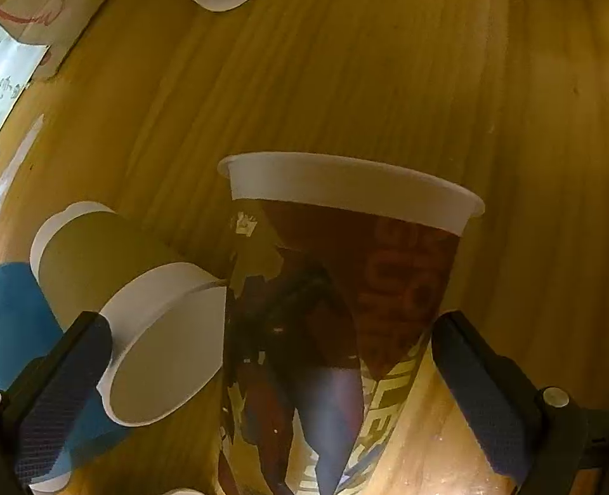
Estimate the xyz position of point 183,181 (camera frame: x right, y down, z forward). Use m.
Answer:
(-0.061, -0.033, 0.188)

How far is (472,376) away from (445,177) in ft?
0.351

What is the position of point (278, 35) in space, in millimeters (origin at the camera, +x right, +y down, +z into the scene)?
(-13, -120, 198)

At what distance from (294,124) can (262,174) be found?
0.105 meters

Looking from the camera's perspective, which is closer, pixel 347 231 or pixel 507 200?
pixel 347 231

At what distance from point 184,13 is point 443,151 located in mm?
184

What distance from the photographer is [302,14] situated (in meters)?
0.199

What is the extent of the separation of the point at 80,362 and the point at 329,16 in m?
0.210

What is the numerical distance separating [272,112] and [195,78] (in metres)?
0.054

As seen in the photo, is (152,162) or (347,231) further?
(152,162)

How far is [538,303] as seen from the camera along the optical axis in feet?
0.499

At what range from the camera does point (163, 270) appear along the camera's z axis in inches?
4.80

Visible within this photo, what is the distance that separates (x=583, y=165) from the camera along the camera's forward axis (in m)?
0.159

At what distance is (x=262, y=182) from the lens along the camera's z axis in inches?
3.56

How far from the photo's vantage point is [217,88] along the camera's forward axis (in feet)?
0.644

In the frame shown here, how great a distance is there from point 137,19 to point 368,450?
0.925 feet

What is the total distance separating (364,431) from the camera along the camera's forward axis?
3.83 inches

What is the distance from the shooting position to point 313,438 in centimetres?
9.4

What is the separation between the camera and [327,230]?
0.281 ft

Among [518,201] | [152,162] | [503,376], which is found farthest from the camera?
[152,162]

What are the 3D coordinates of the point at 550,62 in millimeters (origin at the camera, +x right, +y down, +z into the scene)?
(144, -99, 171)

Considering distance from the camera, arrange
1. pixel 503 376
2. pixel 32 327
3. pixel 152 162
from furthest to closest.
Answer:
pixel 152 162 > pixel 32 327 > pixel 503 376

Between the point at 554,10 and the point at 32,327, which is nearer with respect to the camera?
the point at 32,327
